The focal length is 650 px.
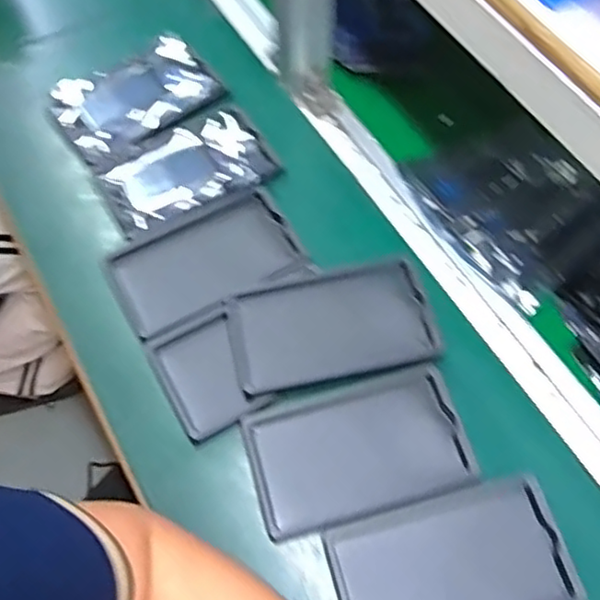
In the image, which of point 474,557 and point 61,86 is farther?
point 61,86

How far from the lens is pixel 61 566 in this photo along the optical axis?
1.041 ft

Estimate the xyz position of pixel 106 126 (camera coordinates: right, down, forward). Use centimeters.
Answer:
(-19.1, -17.1, 64.1)

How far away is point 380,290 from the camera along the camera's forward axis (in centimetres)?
53.5

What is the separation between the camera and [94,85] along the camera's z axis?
25.70 inches

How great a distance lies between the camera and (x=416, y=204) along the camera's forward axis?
0.601 meters

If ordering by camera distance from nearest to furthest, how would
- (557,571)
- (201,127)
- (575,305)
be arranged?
(557,571)
(575,305)
(201,127)

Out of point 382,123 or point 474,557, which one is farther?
point 382,123

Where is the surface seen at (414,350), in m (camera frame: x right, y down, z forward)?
(0.090, 0.039, 0.510)

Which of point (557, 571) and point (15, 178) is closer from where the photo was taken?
point (557, 571)

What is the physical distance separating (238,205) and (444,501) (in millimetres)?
302

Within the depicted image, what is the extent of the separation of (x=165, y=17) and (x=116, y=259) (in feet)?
1.079

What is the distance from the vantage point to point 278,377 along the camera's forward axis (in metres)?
0.501

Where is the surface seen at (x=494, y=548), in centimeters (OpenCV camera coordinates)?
(13.6, 17.5, 45.8)

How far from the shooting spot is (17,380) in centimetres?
117.0

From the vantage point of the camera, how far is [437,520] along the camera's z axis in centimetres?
46.5

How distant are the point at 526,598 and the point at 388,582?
93mm

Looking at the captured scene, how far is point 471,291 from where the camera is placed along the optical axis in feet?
1.837

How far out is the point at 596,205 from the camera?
0.558m

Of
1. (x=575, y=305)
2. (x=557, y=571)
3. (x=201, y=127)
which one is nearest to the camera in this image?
(x=557, y=571)

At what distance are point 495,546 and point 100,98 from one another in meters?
0.538

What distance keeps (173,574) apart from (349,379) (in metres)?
0.201

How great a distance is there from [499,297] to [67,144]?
1.414ft
